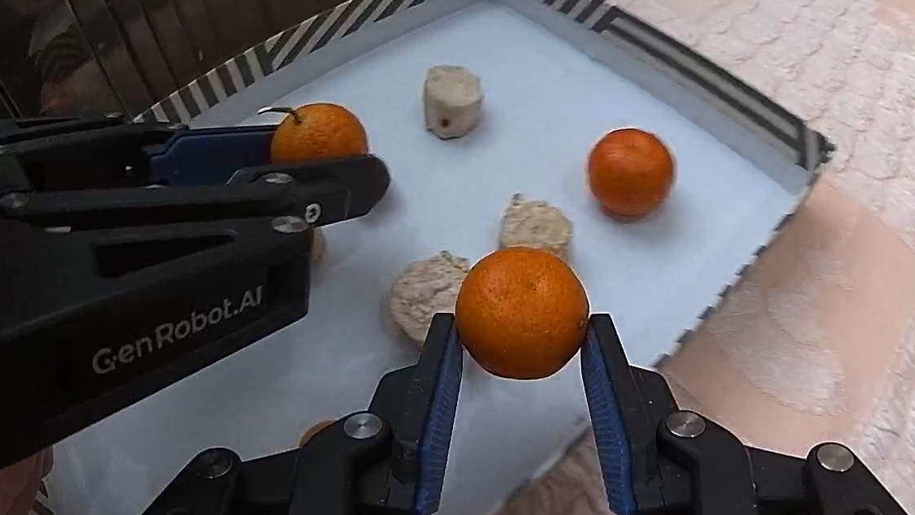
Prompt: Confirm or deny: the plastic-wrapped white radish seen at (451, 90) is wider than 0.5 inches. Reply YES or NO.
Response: YES

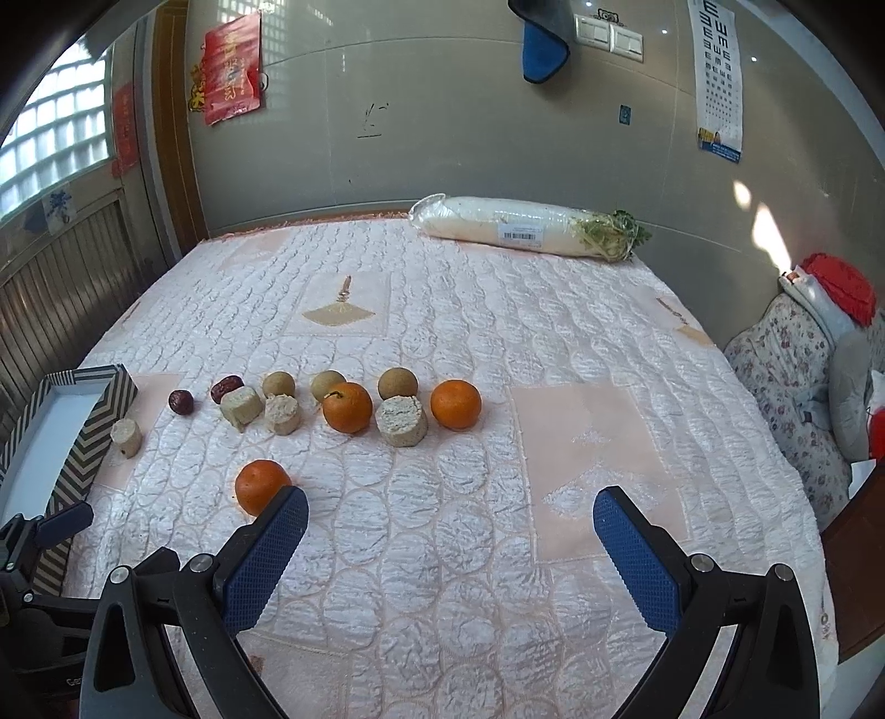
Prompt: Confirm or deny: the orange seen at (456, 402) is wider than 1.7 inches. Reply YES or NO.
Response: NO

